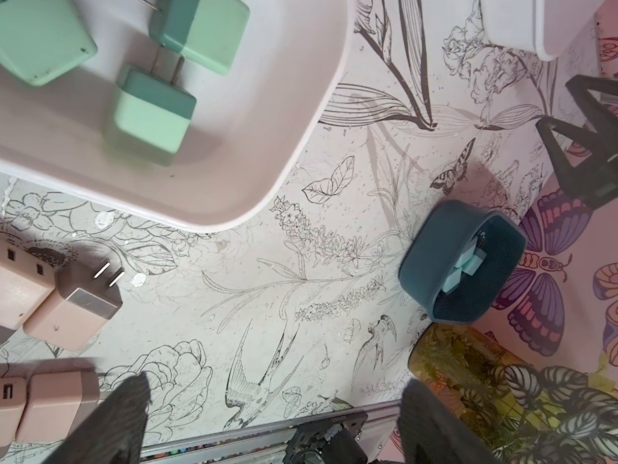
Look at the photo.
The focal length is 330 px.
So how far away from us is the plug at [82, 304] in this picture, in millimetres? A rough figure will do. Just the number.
215

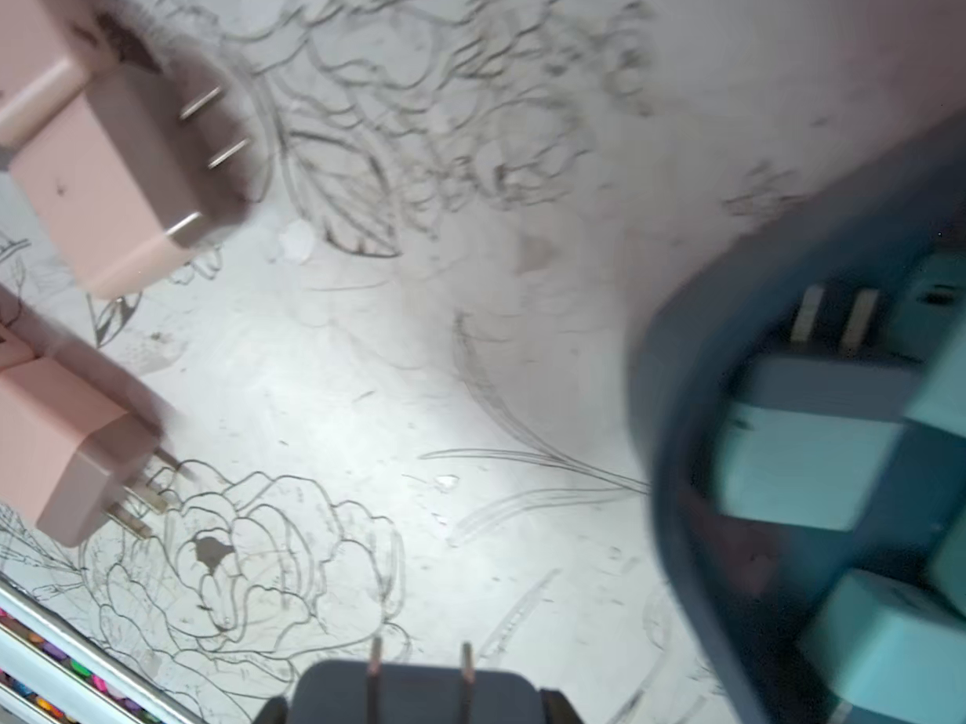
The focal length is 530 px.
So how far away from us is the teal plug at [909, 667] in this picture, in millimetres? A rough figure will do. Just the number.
162

